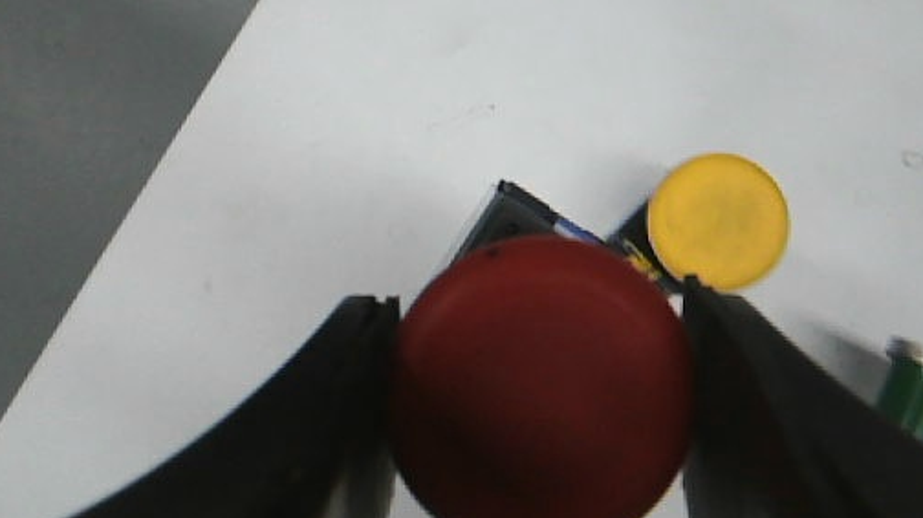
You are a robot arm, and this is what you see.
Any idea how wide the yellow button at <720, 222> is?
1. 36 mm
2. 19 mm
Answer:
1. 36 mm
